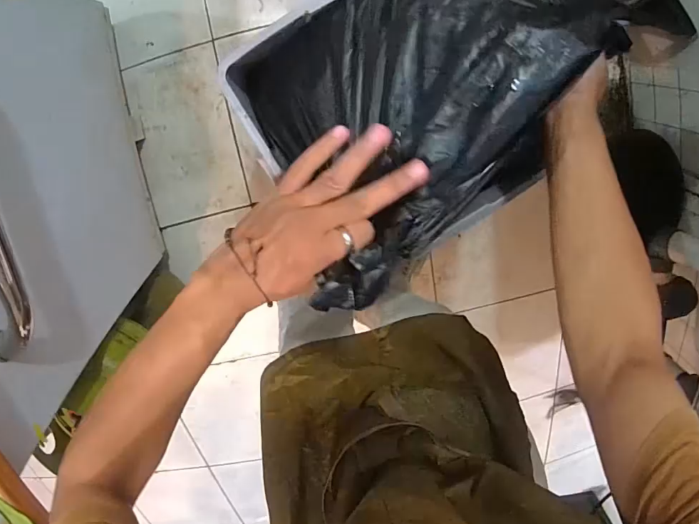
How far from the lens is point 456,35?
1.027 feet

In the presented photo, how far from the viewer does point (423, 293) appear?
110.2 cm

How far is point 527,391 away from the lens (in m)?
1.278

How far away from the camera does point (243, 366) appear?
3.806 ft

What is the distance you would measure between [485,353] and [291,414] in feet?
0.998

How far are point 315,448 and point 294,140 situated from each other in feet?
1.191

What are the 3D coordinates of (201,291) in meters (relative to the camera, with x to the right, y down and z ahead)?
(-0.116, 0.022, 0.329)

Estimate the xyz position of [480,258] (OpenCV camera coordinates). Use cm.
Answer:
(33.5, -1.2, 109.1)

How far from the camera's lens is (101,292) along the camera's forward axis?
57.7 cm

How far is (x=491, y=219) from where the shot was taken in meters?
1.063

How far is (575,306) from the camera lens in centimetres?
33.0

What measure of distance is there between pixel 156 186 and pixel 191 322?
2.470ft

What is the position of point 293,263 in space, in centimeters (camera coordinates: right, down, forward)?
(-4.2, 0.1, 33.3)

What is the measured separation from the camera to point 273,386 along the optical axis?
0.616 m

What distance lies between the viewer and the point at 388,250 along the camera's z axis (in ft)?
1.106
